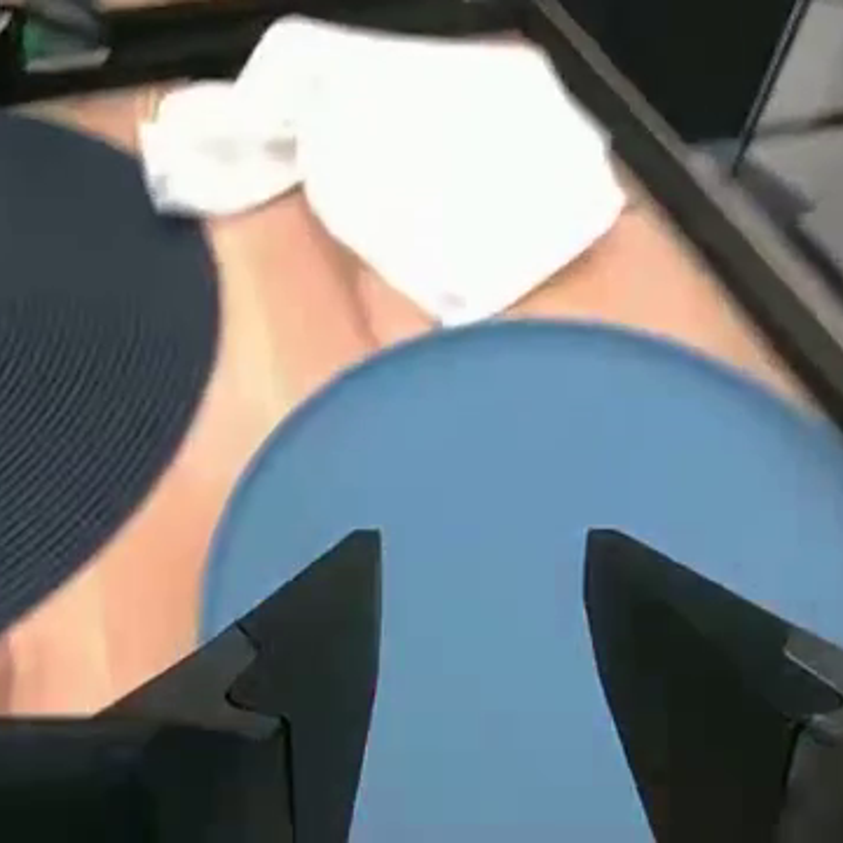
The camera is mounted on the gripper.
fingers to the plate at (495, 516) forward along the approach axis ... 179 mm
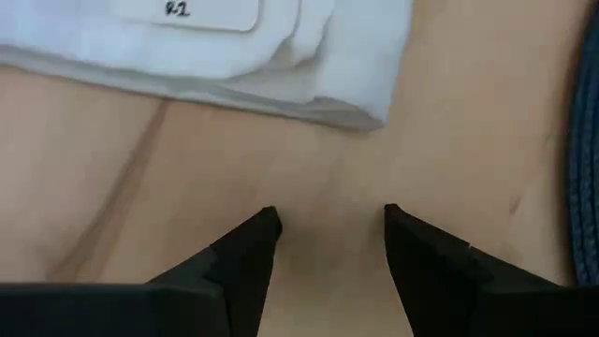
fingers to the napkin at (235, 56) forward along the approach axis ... 9 mm
